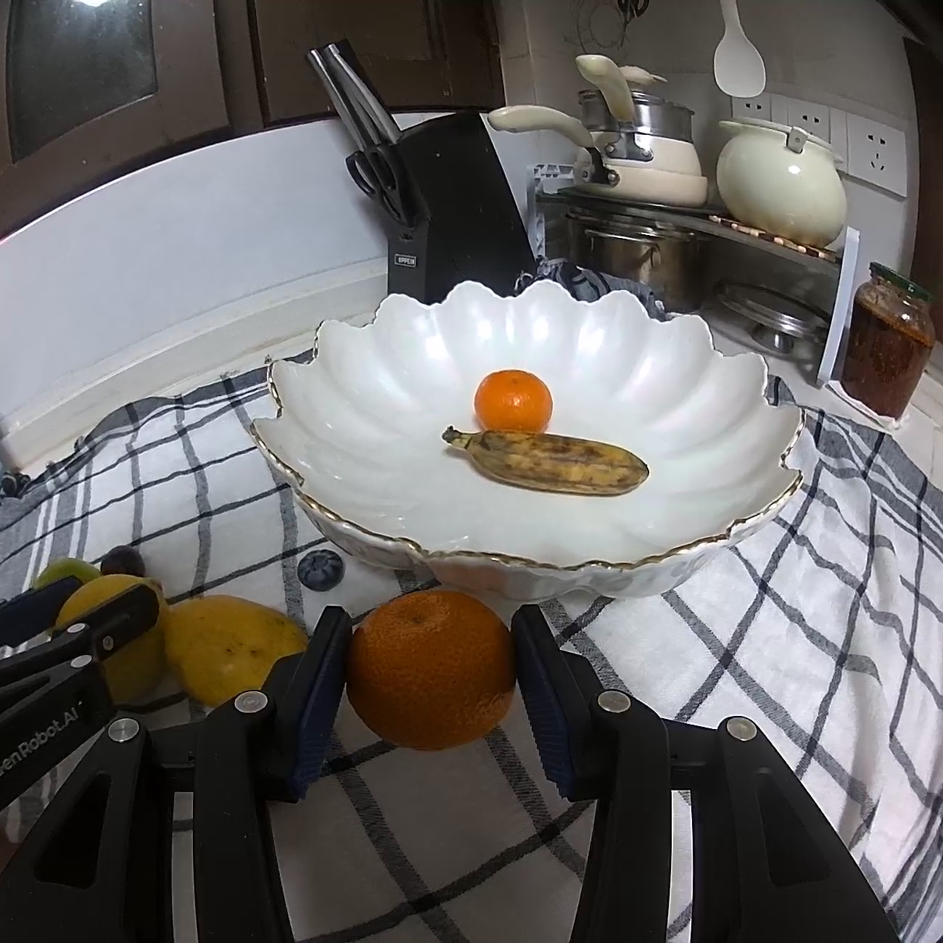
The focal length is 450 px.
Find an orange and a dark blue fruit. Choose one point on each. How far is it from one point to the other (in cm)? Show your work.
Orange: at (429, 663), depth ~ 9.9 cm
Dark blue fruit: at (320, 571), depth ~ 20.1 cm
Gap across the image ~ 5.1 cm
Depth gap = 20.1 - 9.9 = 10.2 cm
Total distance = sqrt(gap across the image**2 + depth gap**2) = sqrt(5.1**2 + 10.2**2) = 11.4 cm
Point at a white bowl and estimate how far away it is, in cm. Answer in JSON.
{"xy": [357, 443], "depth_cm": 26.3}
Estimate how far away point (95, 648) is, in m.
0.107
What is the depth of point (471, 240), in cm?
40.6
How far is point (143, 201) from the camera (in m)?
0.309
